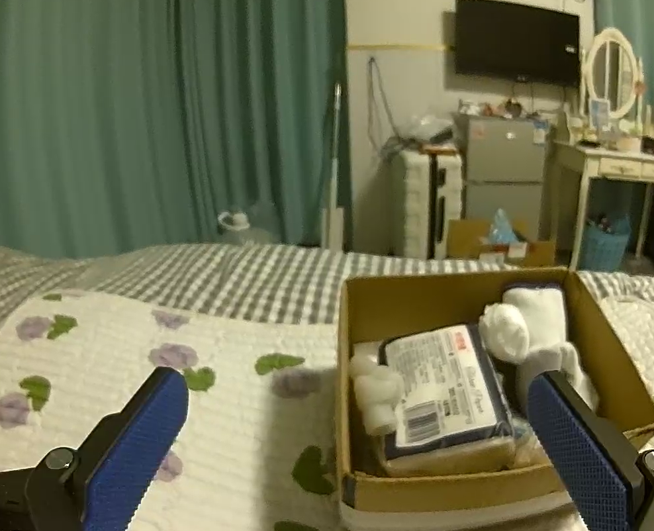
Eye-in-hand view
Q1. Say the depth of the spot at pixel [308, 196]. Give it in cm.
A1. The depth is 215cm.

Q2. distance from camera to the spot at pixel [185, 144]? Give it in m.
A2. That's 1.98m.

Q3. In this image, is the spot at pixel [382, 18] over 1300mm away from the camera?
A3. Yes

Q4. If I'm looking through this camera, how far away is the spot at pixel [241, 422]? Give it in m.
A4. It's roughly 0.30m from the lens.

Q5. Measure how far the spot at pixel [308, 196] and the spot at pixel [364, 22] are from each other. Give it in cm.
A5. 96cm

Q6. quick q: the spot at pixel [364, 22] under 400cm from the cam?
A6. Yes

